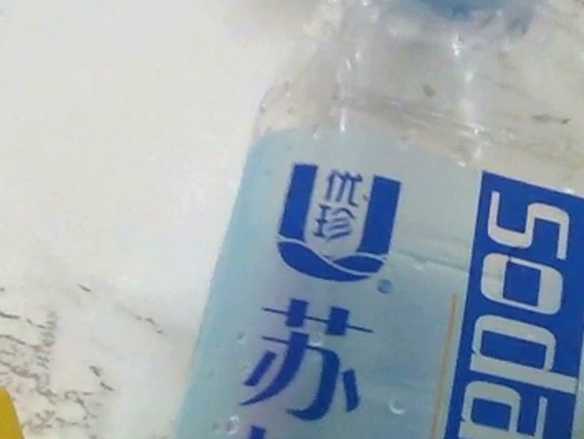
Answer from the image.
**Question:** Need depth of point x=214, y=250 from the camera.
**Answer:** 129 millimeters

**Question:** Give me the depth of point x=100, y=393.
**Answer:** 120 millimeters

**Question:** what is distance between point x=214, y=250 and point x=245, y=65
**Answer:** 40 millimeters

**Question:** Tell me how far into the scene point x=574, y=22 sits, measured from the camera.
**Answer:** 153 millimeters

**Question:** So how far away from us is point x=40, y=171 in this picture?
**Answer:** 126 millimeters

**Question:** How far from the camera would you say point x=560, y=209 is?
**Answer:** 80 millimeters

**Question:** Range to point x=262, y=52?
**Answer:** 138 millimeters

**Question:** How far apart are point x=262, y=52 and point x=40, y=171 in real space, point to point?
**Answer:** 51 millimeters

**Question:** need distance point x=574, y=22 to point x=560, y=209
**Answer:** 92 millimeters

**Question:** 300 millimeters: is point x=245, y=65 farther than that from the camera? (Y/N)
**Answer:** N

